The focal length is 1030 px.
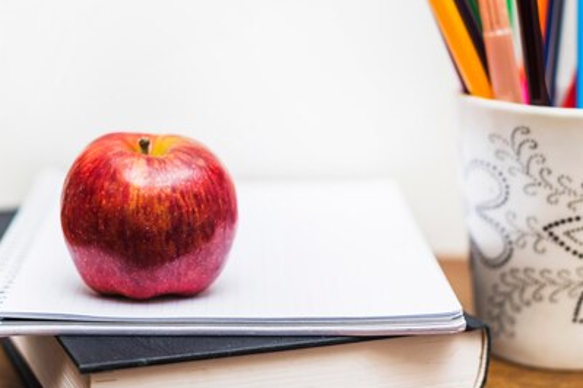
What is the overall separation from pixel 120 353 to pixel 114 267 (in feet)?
0.21

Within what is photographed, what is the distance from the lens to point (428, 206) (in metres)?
0.84

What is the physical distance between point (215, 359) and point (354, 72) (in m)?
0.34

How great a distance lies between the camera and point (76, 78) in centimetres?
80

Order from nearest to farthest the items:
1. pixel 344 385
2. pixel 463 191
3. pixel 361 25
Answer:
pixel 344 385, pixel 463 191, pixel 361 25

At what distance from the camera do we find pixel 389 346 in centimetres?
55

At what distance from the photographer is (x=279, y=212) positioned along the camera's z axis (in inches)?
28.9

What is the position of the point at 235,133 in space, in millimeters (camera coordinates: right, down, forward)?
(-44, -48, 817)

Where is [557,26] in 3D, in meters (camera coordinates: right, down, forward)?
(0.17, -0.11, 0.65)

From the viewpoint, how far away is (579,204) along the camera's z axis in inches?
23.4

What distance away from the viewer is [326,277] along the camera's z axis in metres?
0.61

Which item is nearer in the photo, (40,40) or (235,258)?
(235,258)

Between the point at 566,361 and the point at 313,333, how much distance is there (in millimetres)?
185

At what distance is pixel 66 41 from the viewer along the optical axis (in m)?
0.79

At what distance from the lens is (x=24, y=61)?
798mm

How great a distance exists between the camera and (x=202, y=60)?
800mm

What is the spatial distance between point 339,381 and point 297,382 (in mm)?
24

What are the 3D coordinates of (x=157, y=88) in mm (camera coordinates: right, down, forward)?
(-105, -83, 805)

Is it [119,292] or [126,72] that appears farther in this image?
[126,72]

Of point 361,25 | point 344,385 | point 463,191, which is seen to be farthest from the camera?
point 361,25

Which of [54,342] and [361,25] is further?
[361,25]

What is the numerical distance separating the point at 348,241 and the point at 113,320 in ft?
0.62

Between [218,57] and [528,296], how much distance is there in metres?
0.32
